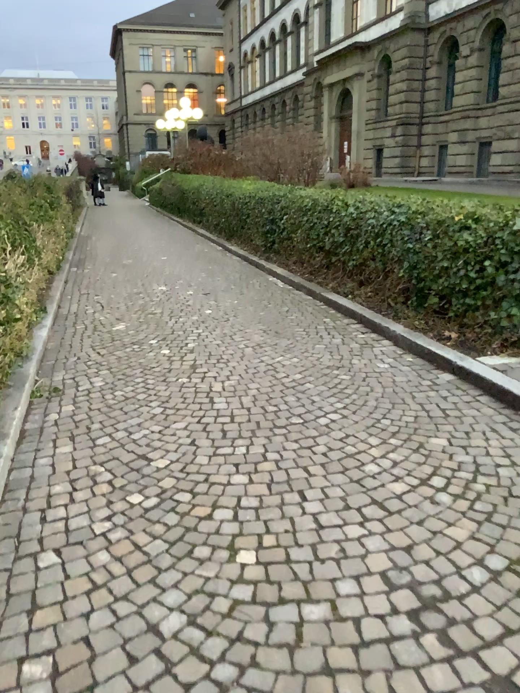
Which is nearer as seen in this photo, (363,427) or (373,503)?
(373,503)

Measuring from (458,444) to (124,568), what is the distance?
1.90 metres

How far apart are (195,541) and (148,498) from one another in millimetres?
425

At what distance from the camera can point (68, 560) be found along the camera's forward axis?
225cm

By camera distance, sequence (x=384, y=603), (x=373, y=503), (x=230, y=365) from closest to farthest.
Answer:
(x=384, y=603) → (x=373, y=503) → (x=230, y=365)

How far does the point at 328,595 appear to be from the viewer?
2.04m

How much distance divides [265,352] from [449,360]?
144 centimetres

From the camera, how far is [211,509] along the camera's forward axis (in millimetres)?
2586

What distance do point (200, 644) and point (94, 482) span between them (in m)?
1.21

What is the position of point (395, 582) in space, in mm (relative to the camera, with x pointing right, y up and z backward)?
(501, -892, -2100)

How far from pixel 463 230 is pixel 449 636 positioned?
3.72 meters

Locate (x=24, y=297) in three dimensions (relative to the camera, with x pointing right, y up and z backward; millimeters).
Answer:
(-2018, 354, -4926)

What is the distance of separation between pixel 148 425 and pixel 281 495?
1.12 metres

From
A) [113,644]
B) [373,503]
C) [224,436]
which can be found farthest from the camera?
[224,436]

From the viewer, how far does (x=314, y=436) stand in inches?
129

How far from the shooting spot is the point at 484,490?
269 centimetres

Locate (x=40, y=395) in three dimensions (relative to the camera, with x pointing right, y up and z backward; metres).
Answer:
(-1.50, -0.39, -3.94)

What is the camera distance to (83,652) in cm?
181

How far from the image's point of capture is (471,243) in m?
4.64

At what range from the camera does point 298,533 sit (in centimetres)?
239

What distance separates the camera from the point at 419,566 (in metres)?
2.18

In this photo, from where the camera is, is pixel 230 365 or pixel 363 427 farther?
pixel 230 365

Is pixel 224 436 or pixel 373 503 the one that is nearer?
pixel 373 503
